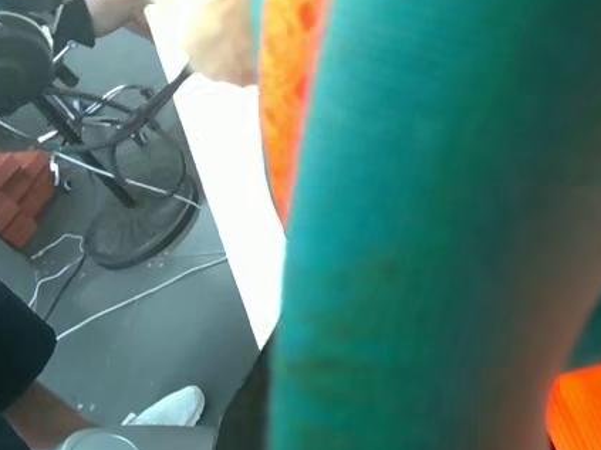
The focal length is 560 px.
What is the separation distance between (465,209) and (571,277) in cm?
1.5

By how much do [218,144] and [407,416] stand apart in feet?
1.18

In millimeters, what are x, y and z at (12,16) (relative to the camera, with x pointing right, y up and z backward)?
(-154, 111, -309)

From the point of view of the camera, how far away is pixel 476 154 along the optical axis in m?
0.05

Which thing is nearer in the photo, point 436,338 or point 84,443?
point 436,338

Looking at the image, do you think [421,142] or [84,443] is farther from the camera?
[84,443]

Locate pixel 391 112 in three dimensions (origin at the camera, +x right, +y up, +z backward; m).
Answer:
(0.009, 0.010, -0.053)

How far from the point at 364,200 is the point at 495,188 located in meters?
0.01

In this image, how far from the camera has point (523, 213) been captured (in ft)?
0.17

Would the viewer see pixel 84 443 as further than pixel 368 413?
Yes

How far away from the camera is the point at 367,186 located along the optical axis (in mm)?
54

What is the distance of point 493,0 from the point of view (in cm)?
4.9

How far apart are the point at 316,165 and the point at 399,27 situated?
1.5cm

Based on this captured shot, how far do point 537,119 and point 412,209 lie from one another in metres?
0.01

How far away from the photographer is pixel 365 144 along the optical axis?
54 millimetres

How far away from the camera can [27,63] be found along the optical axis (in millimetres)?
320

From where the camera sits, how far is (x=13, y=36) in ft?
1.02

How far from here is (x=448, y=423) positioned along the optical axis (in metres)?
0.05

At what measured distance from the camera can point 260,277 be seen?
295 millimetres

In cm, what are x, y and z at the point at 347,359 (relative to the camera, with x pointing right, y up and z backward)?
(0.5, -1.4, -5.5)
